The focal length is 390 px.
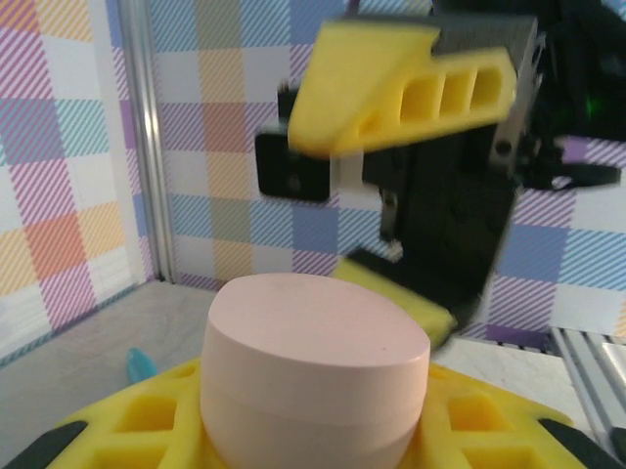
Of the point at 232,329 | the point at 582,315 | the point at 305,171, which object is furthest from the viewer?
the point at 582,315

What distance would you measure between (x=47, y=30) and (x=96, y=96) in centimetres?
11.2

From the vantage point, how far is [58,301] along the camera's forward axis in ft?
2.018

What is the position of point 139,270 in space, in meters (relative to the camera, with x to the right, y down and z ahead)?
(-0.345, 0.071, 0.786)

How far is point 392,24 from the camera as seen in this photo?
0.313 ft

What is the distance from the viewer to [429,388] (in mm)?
72

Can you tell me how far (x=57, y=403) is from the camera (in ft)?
1.471

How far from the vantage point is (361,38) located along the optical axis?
0.304 ft

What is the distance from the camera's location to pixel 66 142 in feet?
1.979

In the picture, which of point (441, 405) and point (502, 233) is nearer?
point (441, 405)

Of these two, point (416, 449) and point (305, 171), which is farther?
point (305, 171)

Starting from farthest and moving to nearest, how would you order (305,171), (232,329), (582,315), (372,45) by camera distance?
(582,315)
(305,171)
(372,45)
(232,329)

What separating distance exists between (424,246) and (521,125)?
66mm

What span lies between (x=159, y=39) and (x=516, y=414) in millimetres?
801

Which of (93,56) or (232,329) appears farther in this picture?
(93,56)

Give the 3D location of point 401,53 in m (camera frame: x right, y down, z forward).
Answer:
(0.021, -0.041, 0.086)

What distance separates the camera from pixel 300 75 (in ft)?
2.062

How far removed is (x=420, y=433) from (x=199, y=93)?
2.411 feet

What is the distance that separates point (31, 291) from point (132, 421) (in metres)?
0.640

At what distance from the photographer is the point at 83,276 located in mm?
658

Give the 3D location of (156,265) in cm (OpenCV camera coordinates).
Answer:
(-32.2, 6.3, 81.9)

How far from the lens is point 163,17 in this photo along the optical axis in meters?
0.679

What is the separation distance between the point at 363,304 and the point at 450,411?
0.024 metres
